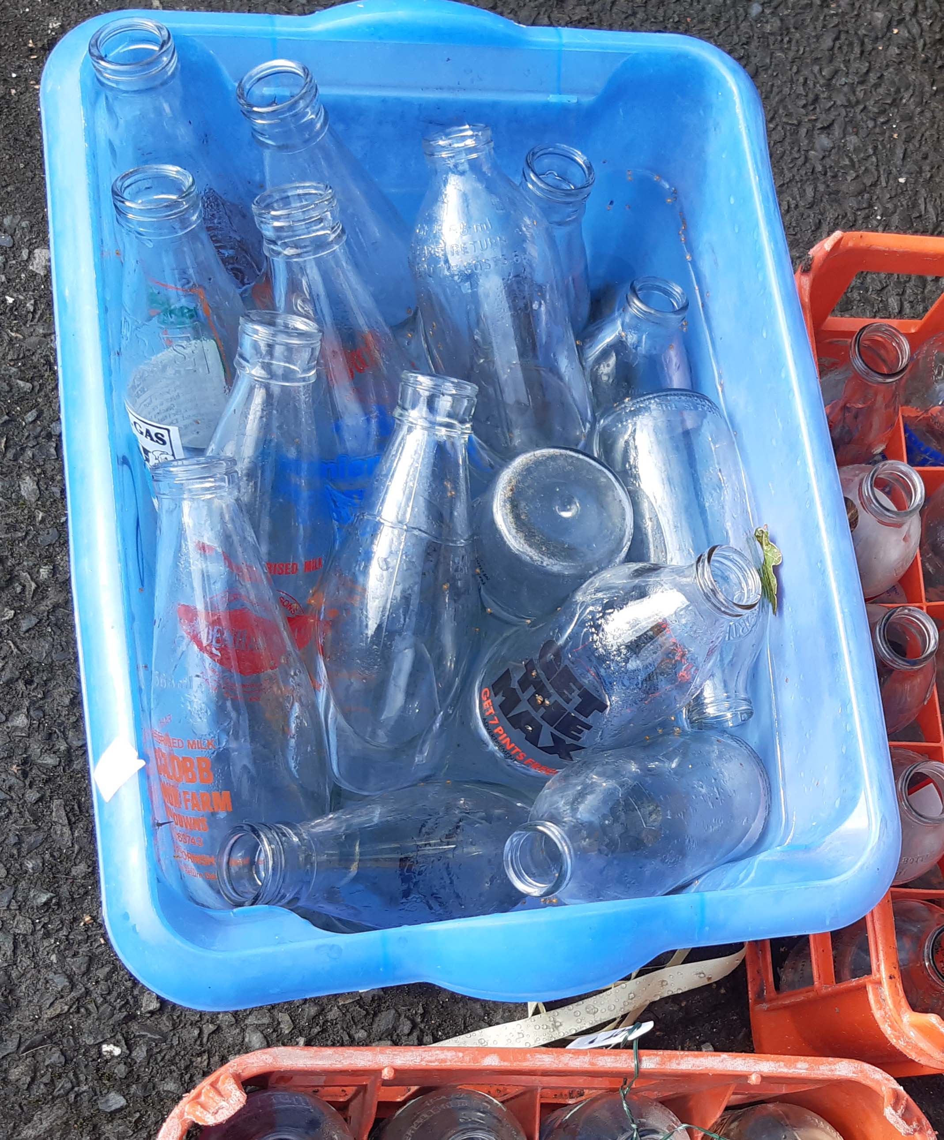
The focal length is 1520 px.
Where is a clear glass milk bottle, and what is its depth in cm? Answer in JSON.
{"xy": [497, 299], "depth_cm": 85.8}
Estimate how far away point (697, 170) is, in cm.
91.6
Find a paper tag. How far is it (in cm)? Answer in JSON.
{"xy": [611, 1036], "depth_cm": 88.1}
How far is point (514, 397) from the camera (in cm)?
87.0
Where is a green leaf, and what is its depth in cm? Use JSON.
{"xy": [768, 564], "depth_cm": 84.8}
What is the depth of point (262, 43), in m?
0.864
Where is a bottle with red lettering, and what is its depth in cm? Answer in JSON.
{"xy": [221, 680], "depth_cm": 76.7}
